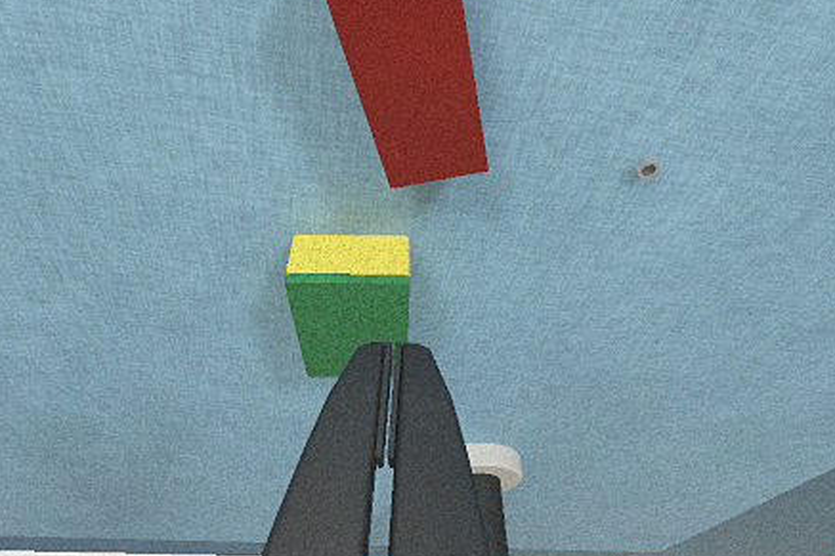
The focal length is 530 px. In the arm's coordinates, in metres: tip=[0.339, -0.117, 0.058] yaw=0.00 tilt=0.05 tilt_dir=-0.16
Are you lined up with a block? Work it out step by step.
Block: at (404, 29)
Going straight down, the gripper lands at: (398, 84)
Error right in the picture ≈ 0.002 m
Error up in the picture ≈ 0.020 m
Picture right, in the arm's axes = (cos(yaw), sin(yaw)) = (cos(0.00), sin(0.00)) = (1.000, 0.000)
Picture up, in the arm's axes = (-sin(yaw), cos(yaw)) = (0.000, 1.000)
Move = error right * picture right + error up * picture up = 0.002 * (1.000, 0.000) + 0.020 * (0.000, 1.000) = (0.002, 0.020) m
Goal = tip + move = (0.339, -0.117) + (0.002, 0.020) = (0.341, -0.097) m
Distance to move = sqrt(0.002^2 + 0.020^2) = 0.02010 m
Lined up (within 0.02 m)? 0.02010 >= 0.02, so no
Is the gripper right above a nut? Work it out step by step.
Nut: at (644, 163)
Going straight down, the gripper lands at: (398, 84)
Error right in the picture ≈ 0.110 m
Error up in the picture ≈ -0.055 m
Picture right, in the arm's axes = (cos(yaw), sin(yaw)) = (cos(0.00), sin(0.00)) = (1.000, 0.000)
Picture up, in the arm's axes = (-sin(yaw), cos(yaw)) = (0.000, 1.000)
Move = error right * picture right + error up * picture up = 0.110 * (1.000, 0.000) + (-0.055) * (0.000, 1.000) = (0.110, -0.055) m
Goal = tip + move = (0.339, -0.117) + (0.110, -0.055) = (0.449, -0.172) m
Distance to move = sqrt(0.110^2 + (-0.055)^2) = 0.123 m
Lined up (within 0.02 m)? 0.123 >= 0.02, so no
